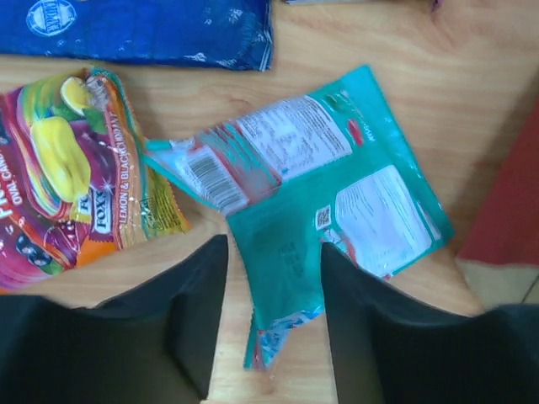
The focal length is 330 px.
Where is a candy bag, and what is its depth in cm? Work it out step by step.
Location: (81, 199)
Edge pixels: (33, 84), (95, 259)
Span in the image = sqrt((95 - 33)**2 + (259 - 84)**2) = 186 px
Physical span ~ 11.8 cm
Depth = focal length * physical span / span in the image = 330 * 11.8 / 186 = 20.9 cm
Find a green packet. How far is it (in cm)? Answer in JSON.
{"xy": [317, 167], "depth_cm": 18.9}
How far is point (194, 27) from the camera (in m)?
0.214
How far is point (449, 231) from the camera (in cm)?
21.4
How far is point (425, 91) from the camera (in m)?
0.238
